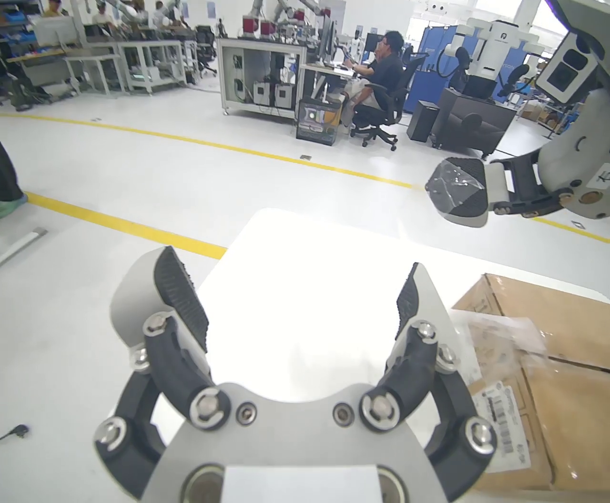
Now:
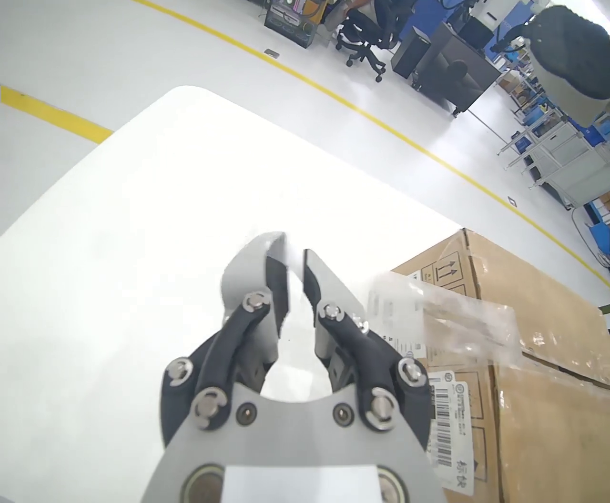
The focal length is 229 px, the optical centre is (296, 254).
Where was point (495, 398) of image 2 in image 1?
[529, 391]
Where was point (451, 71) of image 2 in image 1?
[466, 125]
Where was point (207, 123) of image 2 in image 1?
[281, 231]
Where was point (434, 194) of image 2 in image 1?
[486, 236]
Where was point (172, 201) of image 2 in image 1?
[270, 288]
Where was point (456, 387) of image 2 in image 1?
[505, 391]
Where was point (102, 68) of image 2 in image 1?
[187, 197]
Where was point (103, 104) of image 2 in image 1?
[190, 222]
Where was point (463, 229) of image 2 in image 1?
[484, 274]
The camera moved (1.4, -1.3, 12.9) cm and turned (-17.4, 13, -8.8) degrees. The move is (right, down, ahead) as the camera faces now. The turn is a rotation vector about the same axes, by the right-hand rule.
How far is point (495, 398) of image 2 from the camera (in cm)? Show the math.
Same point in image 1: (529, 391)
Lens distortion: too large to triangulate
Estimated depth ≈ 14.8 cm
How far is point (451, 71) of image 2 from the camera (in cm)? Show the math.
Same point in image 1: (466, 125)
Lens distortion: too large to triangulate
Estimated depth ≈ 254.5 cm
